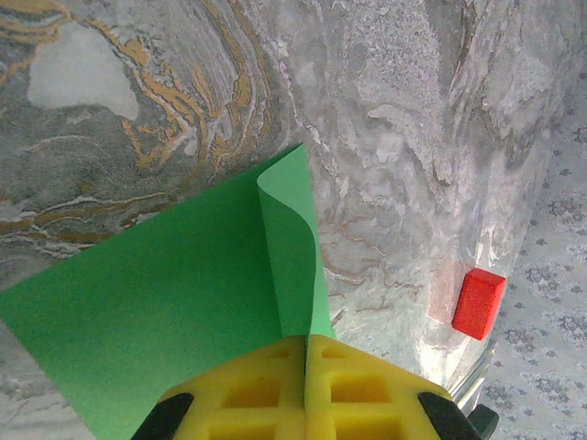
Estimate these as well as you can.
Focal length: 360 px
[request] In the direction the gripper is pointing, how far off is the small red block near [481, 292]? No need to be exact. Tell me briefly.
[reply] 21 centimeters forward.
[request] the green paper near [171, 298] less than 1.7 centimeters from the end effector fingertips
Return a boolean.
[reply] False
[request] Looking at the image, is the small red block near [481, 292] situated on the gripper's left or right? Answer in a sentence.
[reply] The answer is right.
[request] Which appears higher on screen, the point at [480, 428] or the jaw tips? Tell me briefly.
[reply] The jaw tips are higher in the image.
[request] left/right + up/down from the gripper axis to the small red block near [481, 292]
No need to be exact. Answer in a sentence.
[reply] You'd move 17 centimeters right and 14 centimeters down.
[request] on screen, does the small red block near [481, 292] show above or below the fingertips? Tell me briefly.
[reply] In the image, the small red block near [481, 292] is above the fingertips.
